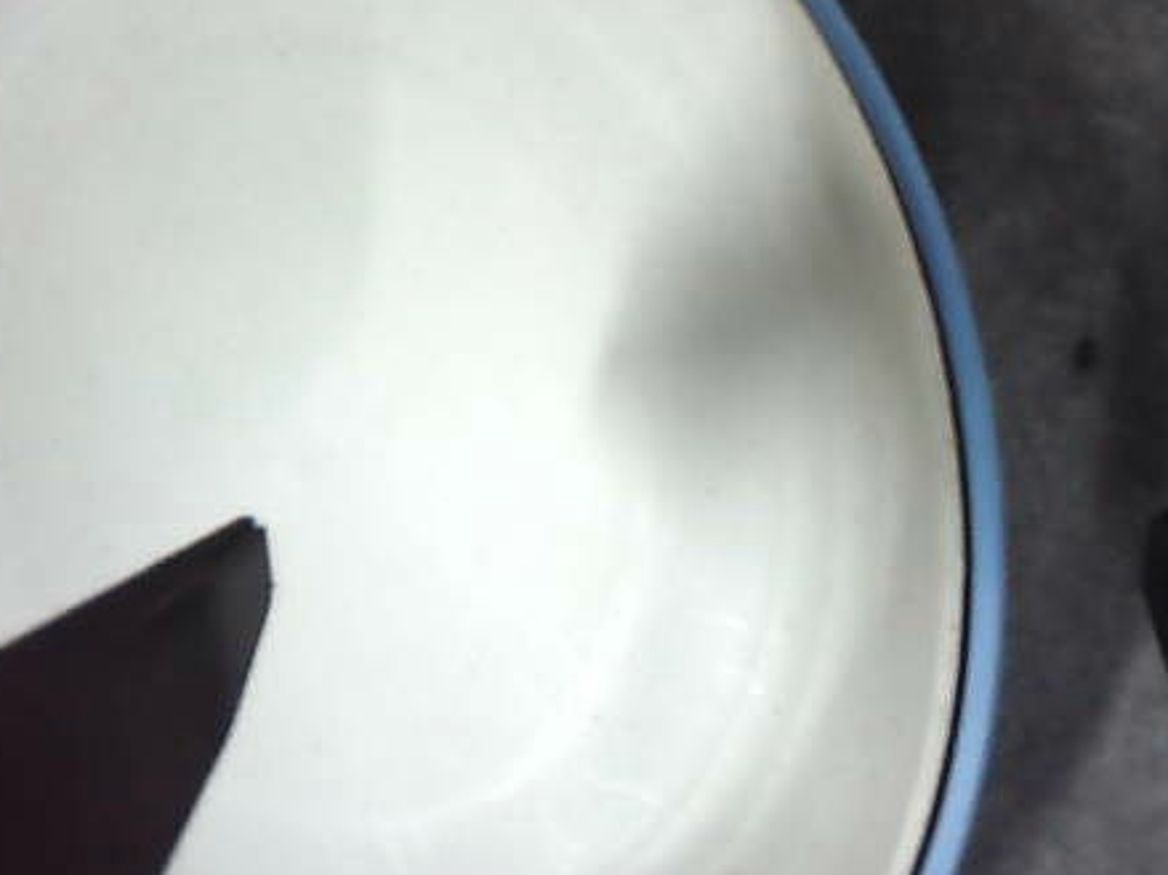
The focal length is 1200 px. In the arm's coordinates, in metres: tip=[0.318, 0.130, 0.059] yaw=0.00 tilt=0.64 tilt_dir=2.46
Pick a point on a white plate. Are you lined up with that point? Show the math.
White plate: pixel (341, 299)
Where the gripper would land, going straight down: (783, 525)
Gap right in the image ≈ -0.070 m
Gap up in the image ≈ 0.024 m
Image right, in the arm's axes = (cos(yaw), sin(yaw)) = (cos(0.00), sin(0.00)) = (1.000, 0.000)
Image up, in the arm's axes = (-sin(yaw), cos(yaw)) = (0.000, 1.000)
Move = gap right * image right + gap up * image up = -0.070 * (1.000, 0.000) + 0.024 * (0.000, 1.000) = (-0.070, 0.024) m
Target = tip + move = (0.318, 0.130) + (-0.070, 0.024) = (0.248, 0.154) m
Length of the move = sqrt((-0.070)^2 + 0.024^2) = 0.074 m
Lined up (within 0.02 m)? 0.074 >= 0.02, so no
